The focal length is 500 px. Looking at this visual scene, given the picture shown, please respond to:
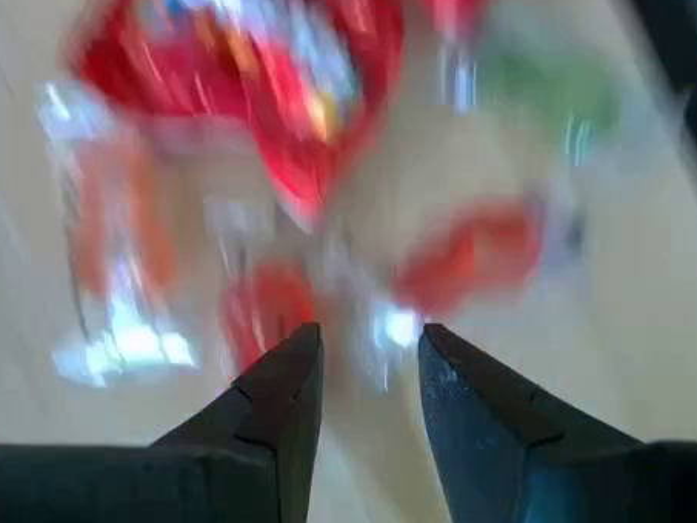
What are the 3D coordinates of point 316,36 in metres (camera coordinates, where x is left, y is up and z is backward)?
(0.008, 0.057, -0.125)

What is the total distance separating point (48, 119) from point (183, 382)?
0.08 metres

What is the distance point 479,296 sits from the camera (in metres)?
0.15

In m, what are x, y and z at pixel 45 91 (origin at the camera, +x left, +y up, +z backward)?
(0.081, 0.046, -0.130)

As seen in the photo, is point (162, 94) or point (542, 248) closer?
point (162, 94)

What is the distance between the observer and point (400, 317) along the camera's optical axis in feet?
0.47

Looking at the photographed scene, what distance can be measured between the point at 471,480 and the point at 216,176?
9.9 centimetres

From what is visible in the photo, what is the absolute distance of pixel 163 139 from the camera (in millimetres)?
134

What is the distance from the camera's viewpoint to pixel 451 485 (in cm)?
8.6

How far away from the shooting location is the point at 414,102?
142 mm

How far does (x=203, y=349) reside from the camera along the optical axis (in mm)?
136

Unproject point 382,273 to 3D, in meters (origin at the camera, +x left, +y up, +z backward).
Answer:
(-0.009, -0.003, -0.142)

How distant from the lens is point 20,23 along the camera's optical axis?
0.13 meters

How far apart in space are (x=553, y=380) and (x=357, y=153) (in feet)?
0.29

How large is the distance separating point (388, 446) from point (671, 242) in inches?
4.14

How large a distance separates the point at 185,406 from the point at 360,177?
80 millimetres

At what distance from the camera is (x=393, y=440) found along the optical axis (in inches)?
5.66

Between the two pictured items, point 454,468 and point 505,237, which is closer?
point 454,468

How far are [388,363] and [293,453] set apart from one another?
0.268 feet

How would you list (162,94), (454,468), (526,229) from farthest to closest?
(526,229)
(162,94)
(454,468)

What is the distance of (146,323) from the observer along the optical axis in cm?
13.4

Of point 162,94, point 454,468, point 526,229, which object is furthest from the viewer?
point 526,229
